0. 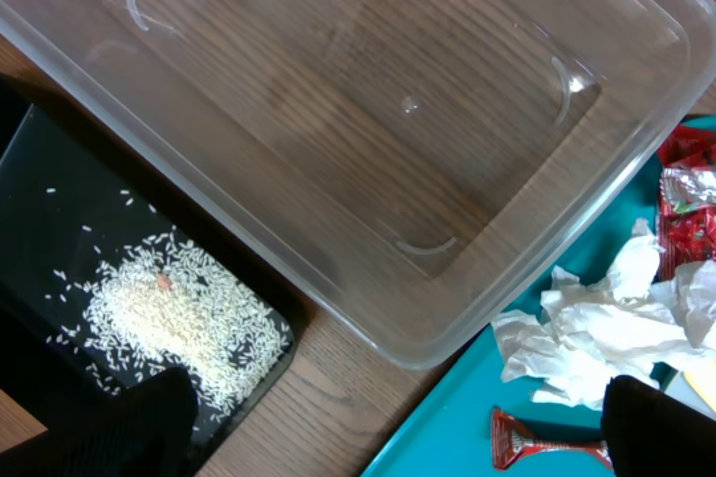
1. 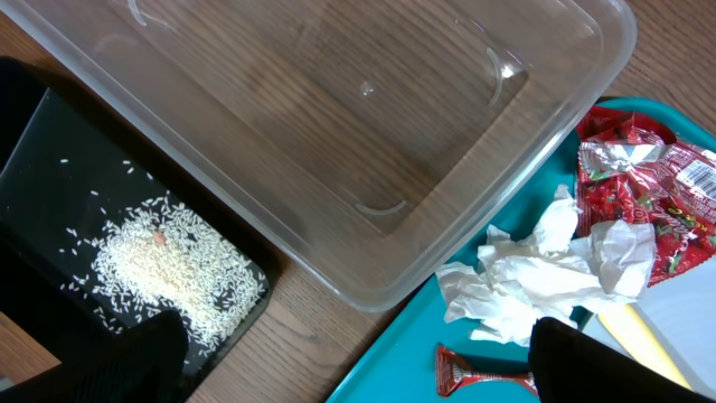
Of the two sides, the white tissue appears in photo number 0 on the right.
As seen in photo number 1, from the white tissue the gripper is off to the left.
